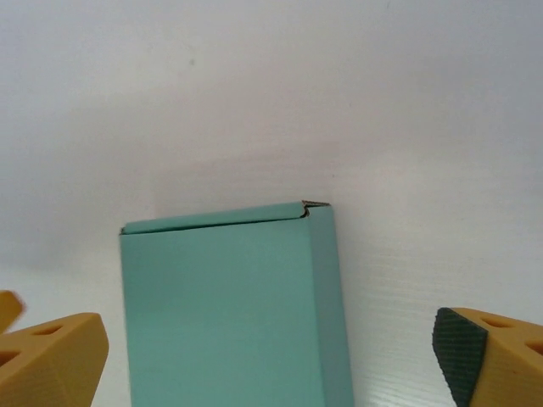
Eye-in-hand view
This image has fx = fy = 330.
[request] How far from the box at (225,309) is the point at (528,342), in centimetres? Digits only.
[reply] 10.5
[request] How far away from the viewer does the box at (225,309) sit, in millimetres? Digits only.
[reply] 142
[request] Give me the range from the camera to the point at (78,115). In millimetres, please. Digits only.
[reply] 243
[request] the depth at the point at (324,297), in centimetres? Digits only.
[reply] 13.8
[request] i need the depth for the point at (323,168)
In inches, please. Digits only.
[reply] 6.6
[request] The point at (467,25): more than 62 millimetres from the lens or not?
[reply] yes
